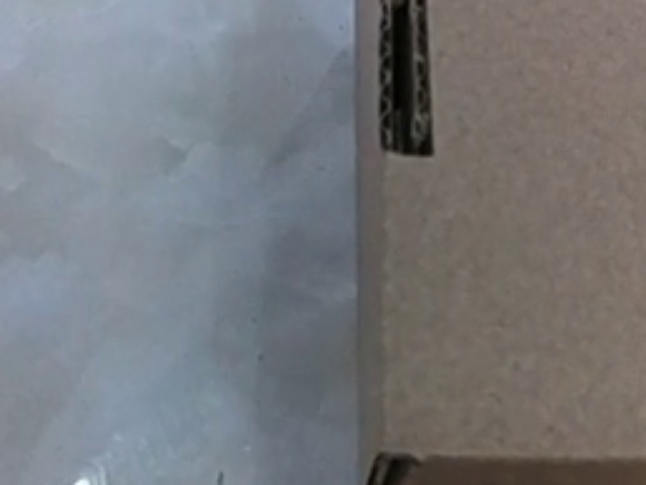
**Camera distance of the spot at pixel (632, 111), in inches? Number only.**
3.8

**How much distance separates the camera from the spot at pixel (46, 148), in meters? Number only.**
0.149

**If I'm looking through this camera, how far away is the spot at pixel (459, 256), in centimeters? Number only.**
8.9

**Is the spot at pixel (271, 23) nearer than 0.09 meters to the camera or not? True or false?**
False

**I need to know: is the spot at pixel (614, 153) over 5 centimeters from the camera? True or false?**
True

